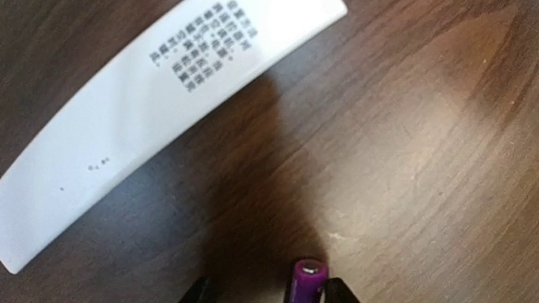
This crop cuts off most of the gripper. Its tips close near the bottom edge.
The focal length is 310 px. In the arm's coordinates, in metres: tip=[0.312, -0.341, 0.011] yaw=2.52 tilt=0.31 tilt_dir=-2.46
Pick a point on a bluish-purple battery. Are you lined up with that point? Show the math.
Bluish-purple battery: at (310, 273)
Going straight down, the gripper lands at: (268, 287)
Offset right in the image ≈ 0.012 m
Offset up in the image ≈ 0.009 m
Image right, in the arm's axes = (cos(yaw), sin(yaw)) = (cos(2.52), sin(2.52)) = (-0.813, 0.582)
Image up, in the arm's axes = (-sin(yaw), cos(yaw)) = (-0.582, -0.813)
Move = offset right × image right + offset up × image up = 0.012 × (-0.813, 0.582) + 0.009 × (-0.582, -0.813) = (-0.015, 0.000) m
New position = tip + move = (0.312, -0.341) + (-0.015, 0.000) = (0.297, -0.341) m
Length of the move = √((-0.015)² + 0.000²) = 0.015 m
Lined up (within 0.02 m)? 0.015 < 0.02, so yes
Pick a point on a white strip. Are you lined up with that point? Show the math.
White strip: at (268, 4)
Going straight down, the gripper lands at: (268, 287)
Offset right in the image ≈ -0.001 m
Offset up in the image ≈ 0.088 m
Image right, in the arm's axes = (cos(yaw), sin(yaw)) = (cos(2.52), sin(2.52)) = (-0.813, 0.582)
Image up, in the arm's axes = (-sin(yaw), cos(yaw)) = (-0.582, -0.813)
Move = offset right × image right + offset up × image up = -0.001 × (-0.813, 0.582) + 0.088 × (-0.582, -0.813) = (-0.050, -0.072) m
New position = tip + move = (0.312, -0.341) + (-0.050, -0.072) = (0.262, -0.413) m
Length of the move = √((-0.050)² + (-0.072)²) = 0.088 m
Lined up (within 0.02 m)? 0.088 ≥ 0.02, so no
